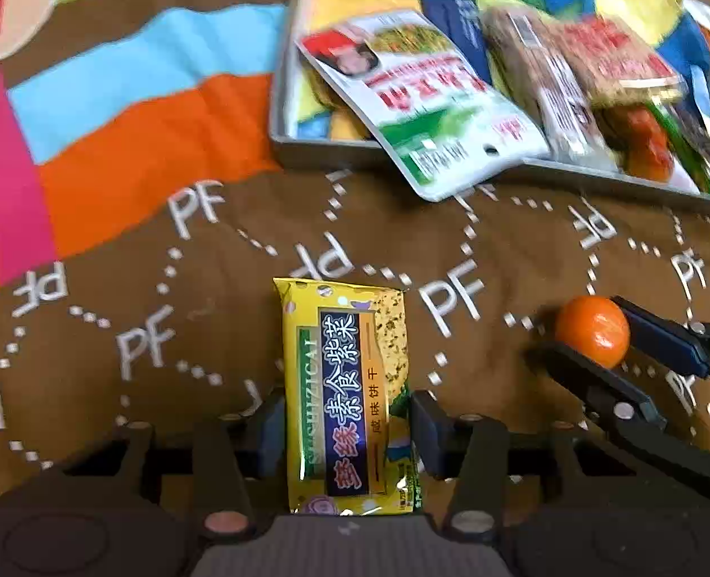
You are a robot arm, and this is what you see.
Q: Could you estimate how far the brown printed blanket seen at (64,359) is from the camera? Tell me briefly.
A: About 16.0 cm from the camera.
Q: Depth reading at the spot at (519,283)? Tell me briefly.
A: Close to 19.8 cm.
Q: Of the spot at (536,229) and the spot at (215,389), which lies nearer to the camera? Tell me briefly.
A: the spot at (215,389)
